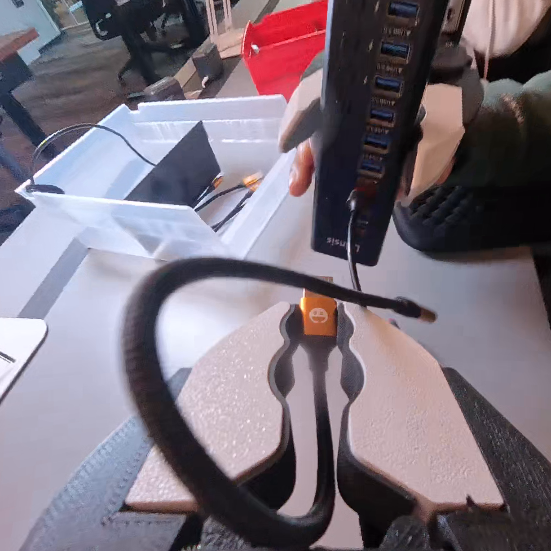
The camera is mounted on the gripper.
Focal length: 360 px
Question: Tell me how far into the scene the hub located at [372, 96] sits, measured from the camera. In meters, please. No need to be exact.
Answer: roughly 0.18 metres

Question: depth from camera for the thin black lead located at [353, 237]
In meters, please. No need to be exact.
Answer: roughly 0.22 metres

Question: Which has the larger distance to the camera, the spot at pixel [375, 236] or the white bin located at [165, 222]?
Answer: the white bin located at [165, 222]

